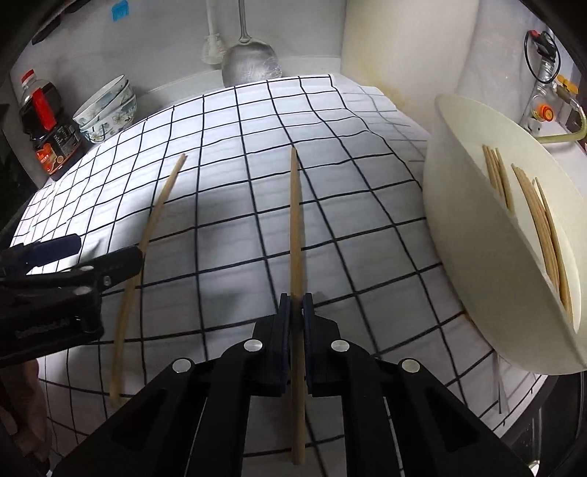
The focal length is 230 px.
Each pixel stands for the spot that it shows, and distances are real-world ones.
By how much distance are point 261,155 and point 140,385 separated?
214 millimetres

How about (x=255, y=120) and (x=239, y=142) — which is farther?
(x=255, y=120)

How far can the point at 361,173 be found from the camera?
183 millimetres

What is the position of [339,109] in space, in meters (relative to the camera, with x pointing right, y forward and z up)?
(0.060, 0.253, 0.185)

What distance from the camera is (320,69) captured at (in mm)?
355

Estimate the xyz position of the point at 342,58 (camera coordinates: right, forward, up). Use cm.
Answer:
(9.9, 33.2, 39.3)

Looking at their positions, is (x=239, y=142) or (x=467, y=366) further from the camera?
(x=239, y=142)

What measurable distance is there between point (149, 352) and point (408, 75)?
41.8 centimetres

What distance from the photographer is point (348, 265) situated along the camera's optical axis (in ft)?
0.461

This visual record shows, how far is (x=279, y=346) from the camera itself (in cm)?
7.8

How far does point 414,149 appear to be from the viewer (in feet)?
0.687

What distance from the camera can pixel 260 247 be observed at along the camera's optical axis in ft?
0.491

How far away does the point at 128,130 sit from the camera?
237 millimetres

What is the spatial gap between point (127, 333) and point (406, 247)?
20.5cm

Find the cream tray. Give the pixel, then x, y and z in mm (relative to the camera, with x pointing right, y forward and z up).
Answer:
(477, 257), at (96, 90, -4)

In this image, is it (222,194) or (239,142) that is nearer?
(222,194)

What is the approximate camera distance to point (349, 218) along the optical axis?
15.9cm

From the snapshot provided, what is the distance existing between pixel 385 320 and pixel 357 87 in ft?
1.086
